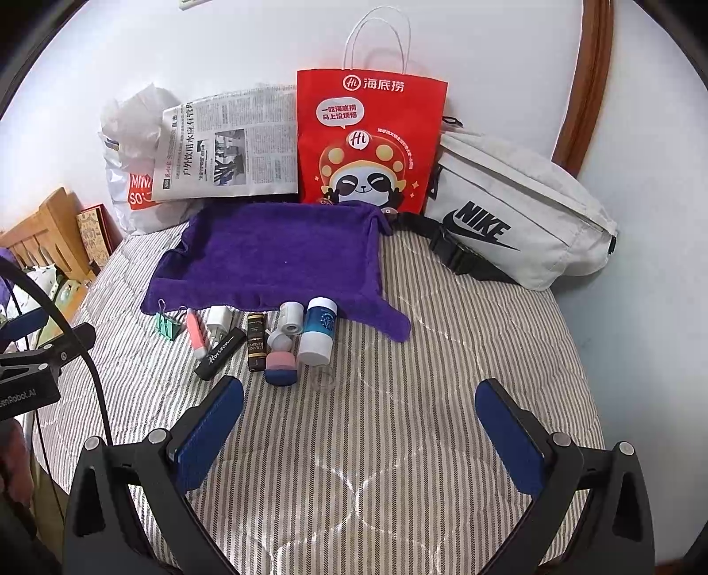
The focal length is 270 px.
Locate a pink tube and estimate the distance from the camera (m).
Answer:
(195, 331), 0.306 m

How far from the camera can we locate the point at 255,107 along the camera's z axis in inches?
13.31

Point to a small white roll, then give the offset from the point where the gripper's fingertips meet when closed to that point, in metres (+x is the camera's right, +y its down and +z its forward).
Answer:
(291, 317), offset (-0.080, -0.017, 0.183)

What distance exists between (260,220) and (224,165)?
12.7cm

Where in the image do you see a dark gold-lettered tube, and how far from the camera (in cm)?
[256,342], 30.6 cm

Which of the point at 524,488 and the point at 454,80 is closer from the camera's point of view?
the point at 524,488

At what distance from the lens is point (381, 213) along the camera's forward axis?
0.437 m

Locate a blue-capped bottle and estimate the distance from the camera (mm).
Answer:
(317, 331), 294 mm

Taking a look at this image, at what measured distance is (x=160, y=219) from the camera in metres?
0.433

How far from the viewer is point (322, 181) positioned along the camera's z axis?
1.440ft

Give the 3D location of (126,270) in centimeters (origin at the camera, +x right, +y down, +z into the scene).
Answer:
(-45.5, -6.0, 38.5)

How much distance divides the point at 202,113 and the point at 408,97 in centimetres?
34.8

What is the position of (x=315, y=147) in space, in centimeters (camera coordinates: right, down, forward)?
(-7.3, -25.3, 39.4)

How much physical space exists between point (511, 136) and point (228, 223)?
61.3 cm

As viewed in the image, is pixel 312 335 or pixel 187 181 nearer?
pixel 312 335

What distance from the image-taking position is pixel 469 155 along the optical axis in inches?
14.06

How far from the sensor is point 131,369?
26.6 centimetres

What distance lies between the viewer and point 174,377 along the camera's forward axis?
27.3 cm

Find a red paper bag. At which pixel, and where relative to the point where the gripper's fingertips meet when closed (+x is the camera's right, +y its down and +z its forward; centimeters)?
(370, 142), offset (1.6, -29.1, 25.5)

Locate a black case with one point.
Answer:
[220,347]

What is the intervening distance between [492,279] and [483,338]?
0.399 ft

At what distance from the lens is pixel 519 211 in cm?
34.5

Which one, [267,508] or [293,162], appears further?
[293,162]
